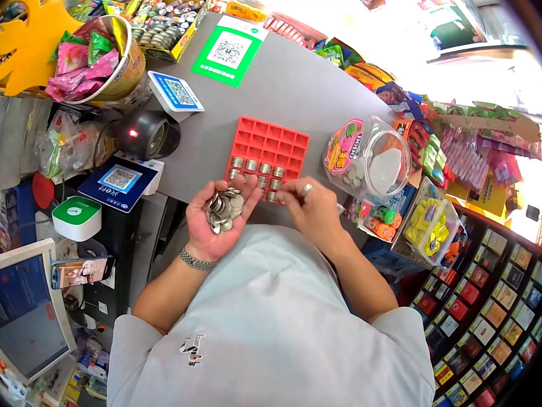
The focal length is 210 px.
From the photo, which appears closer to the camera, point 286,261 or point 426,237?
point 286,261

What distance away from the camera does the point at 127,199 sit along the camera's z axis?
0.300 metres

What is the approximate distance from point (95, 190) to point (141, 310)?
24.2 centimetres

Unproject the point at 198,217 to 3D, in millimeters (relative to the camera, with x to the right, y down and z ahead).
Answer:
(-115, 23, 317)

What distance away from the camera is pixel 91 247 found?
31.7cm

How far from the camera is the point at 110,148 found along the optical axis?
35.0 centimetres

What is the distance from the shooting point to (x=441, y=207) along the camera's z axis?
39.1 cm

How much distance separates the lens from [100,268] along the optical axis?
309 millimetres

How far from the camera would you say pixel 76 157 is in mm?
235

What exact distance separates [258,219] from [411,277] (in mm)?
904

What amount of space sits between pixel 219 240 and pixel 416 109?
2.169 feet

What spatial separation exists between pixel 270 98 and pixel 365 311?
0.514 metres

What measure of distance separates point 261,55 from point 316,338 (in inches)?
21.04

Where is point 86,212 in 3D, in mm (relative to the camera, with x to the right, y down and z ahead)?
(-331, 16, 265)

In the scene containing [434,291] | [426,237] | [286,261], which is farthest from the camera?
[434,291]

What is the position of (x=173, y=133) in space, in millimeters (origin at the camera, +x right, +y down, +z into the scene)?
(-200, -148, 384)

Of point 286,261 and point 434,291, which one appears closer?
point 286,261

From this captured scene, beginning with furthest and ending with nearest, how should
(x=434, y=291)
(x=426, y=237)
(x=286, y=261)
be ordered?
(x=434, y=291) > (x=426, y=237) > (x=286, y=261)

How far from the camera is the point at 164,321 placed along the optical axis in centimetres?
31.1

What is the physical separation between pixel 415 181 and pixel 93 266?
763mm

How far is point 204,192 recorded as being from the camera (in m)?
0.319

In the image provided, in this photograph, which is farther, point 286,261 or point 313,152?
point 313,152

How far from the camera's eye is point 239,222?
34.4 cm
